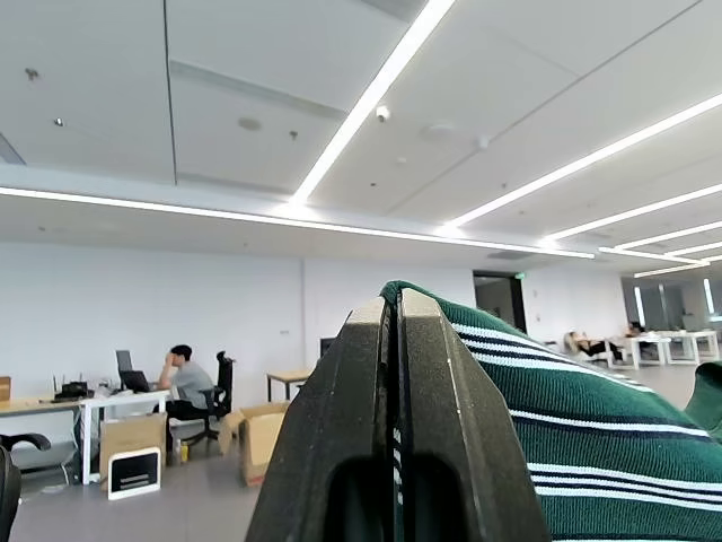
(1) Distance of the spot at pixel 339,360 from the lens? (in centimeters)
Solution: 7.1 cm
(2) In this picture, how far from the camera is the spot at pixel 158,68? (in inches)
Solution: 69.1 in
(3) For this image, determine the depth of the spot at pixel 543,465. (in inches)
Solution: 3.9 in
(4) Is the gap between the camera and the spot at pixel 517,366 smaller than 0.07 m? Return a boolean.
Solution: false
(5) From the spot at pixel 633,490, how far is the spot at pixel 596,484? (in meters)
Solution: 0.011 m
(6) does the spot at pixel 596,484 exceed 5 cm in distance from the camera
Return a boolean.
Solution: true
